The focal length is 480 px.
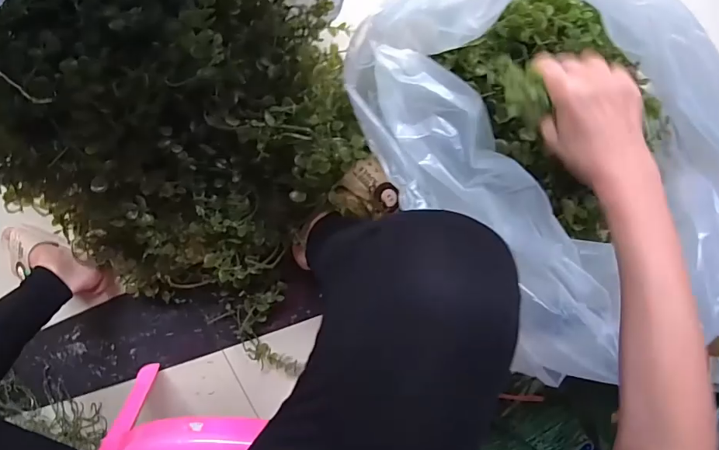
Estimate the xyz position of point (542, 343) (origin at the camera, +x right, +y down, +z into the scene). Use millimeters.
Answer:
(189, 118, 452)

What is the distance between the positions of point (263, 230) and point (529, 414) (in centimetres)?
52.0

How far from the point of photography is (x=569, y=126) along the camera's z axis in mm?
335

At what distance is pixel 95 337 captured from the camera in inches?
28.28

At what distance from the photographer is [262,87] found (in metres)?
0.542

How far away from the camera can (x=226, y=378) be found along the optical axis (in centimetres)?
73.8

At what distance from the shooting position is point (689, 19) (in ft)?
0.982

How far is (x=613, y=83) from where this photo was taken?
12.80 inches

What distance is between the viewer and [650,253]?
29.6cm

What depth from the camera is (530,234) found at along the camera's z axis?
16.83 inches

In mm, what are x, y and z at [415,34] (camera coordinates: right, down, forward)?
(48, -156, 368)

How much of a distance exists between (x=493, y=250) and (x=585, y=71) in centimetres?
17.8

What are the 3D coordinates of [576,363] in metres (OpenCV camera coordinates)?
(0.232, 0.142, 0.453)

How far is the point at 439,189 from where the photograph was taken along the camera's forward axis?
38.3cm
